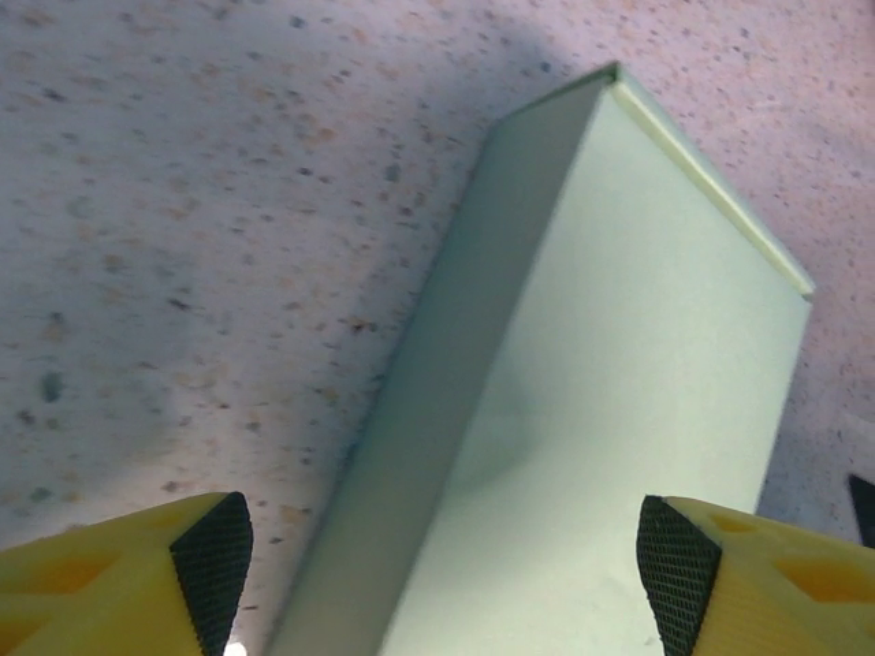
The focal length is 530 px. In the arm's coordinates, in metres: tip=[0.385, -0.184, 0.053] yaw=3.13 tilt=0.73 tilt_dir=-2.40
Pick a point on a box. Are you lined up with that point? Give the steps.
Box: pixel (602, 383)
Spot straight below the gripper: (428, 513)
Error right in the picture ≈ 0.041 m
Error up in the picture ≈ 0.022 m
Picture right, in the arm's axes = (cos(yaw), sin(yaw)) = (cos(3.13), sin(3.13)) = (-1.000, 0.012)
Picture up, in the arm's axes = (-sin(yaw), cos(yaw)) = (-0.012, -1.000)
Move = error right × picture right + error up × picture up = 0.041 × (-1.000, 0.012) + 0.022 × (-0.012, -1.000) = (-0.041, -0.022) m
Goal = tip + move = (0.385, -0.184) + (-0.041, -0.022) = (0.344, -0.206) m
Length of the move = √((-0.041)² + (-0.022)²) = 0.047 m
Lined up (within 0.02 m)? 0.047 ≥ 0.02, so no
